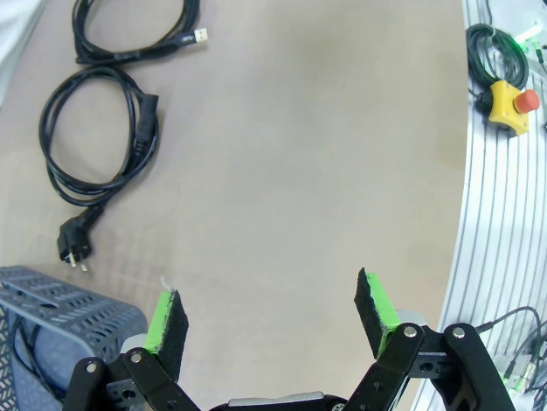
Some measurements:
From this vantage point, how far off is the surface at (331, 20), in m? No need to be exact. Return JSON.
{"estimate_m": 0.32}
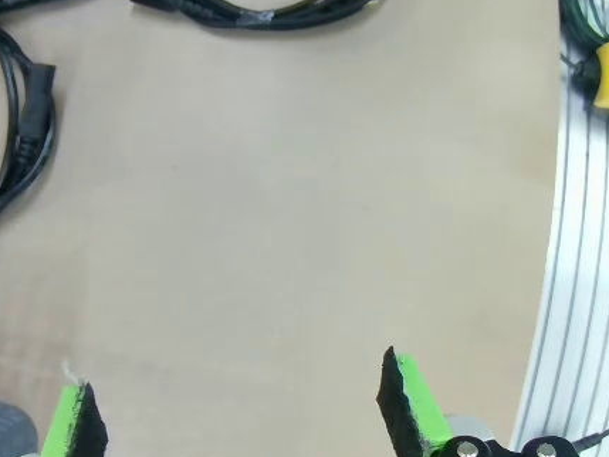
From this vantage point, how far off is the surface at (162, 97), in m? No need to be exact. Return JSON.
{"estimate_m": 0.30}
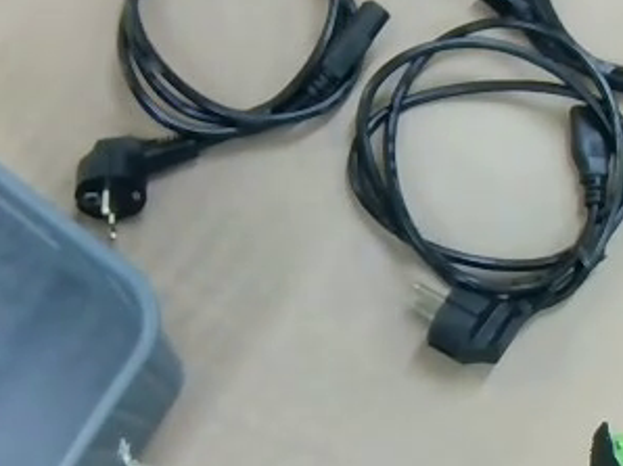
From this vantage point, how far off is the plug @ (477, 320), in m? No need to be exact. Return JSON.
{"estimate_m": 0.35}
